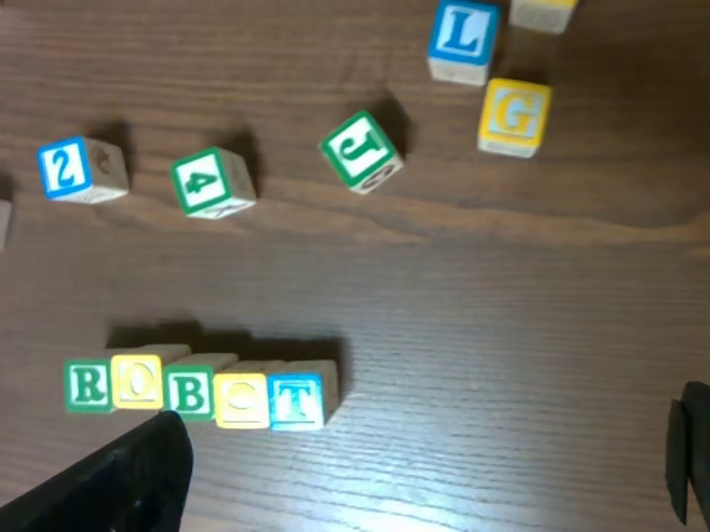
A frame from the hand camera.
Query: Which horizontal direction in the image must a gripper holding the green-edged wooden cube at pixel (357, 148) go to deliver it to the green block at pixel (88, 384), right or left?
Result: Left.
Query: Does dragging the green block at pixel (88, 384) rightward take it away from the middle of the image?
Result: No.
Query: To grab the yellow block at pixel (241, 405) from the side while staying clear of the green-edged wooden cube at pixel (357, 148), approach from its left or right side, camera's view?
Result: Left.
